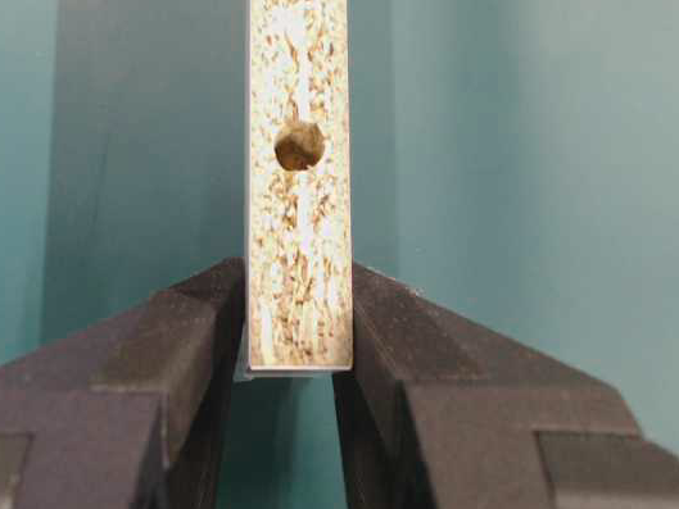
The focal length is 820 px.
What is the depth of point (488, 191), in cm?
17.5
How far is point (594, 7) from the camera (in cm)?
18.2
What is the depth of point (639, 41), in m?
0.182
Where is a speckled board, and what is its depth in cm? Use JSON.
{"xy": [299, 233], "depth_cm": 11.0}
